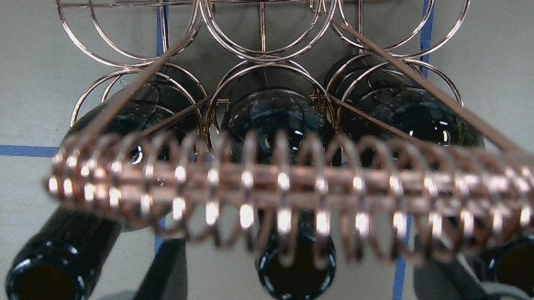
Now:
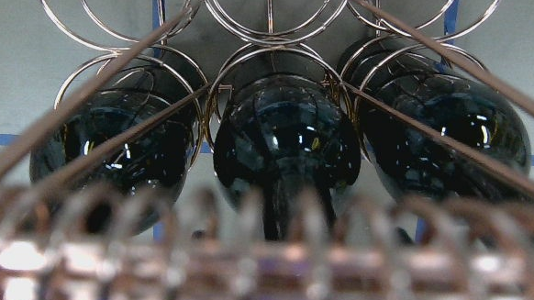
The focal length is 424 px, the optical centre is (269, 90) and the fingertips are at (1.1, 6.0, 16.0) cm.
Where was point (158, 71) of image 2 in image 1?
[162, 85]
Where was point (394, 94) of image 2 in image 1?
[372, 104]
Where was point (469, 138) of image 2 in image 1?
[431, 139]
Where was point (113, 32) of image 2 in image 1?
[122, 51]
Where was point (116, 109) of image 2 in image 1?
[129, 117]
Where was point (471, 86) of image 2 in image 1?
[436, 97]
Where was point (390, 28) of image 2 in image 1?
[369, 47]
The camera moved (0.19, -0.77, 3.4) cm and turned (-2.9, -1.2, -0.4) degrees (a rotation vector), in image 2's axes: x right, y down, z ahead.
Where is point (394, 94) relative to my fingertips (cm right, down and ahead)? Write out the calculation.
Match in image 1: (372, 104)
Lens distortion: small
Corrected for the turn = (372, 104) rotated by (2.9, 1.2, 0.4) degrees = (381, 83)
Parallax in x = 381 - 394 = -13 px
Pixels from centre = 381 - 269 = 112 px
Depth = (focal length × move right - pixels from centre × move ahead) / parallax = (424 × 0.19 - 112 × 3.4) / (-13) = (80.56 - 380.8) / (-13) = -300.24 / (-13) = 23.1 cm
Right of the camera = (x - centre x) × depth / focal length = (394 - 269) × 23.1 / 424 = 6.8 cm
Down from the camera = (y - centre y) × depth / focal length = (94 - 90) × 23.1 / 424 = 0.2 cm
From the fingertips = (right, down, depth) - fingertips = (6.8, 0.2, 23.1) - (1.1, 6.0, 16.0) = (5.7, -5.8, 7.1) cm
Between the fingers? no
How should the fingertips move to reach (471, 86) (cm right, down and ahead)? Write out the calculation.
Match in image 1: (436, 97)
Lens distortion: small
Corrected for the turn = (436, 97) rotated by (2.9, 1.2, 0.4) degrees = (446, 77)
Parallax in x = 446 - 471 = -25 px
Pixels from centre = 446 - 269 = 177 px
Depth = (focal length × move right - pixels from centre × move ahead) / parallax = (424 × 0.19 - 177 × 3.4) / (-25) = (80.56 - 601.8) / (-25) = -521.24 / (-25) = 20.8 cm
Right of the camera = (x - centre x) × depth / focal length = (471 - 269) × 20.8 / 424 = 9.9 cm
Down from the camera = (y - centre y) × depth / focal length = (86 - 90) × 20.8 / 424 = -0.2 cm
From the fingertips = (right, down, depth) - fingertips = (9.9, -0.2, 20.8) - (1.1, 6.0, 16.0) = (8.8, -6.2, 4.8) cm
Between the fingers? no
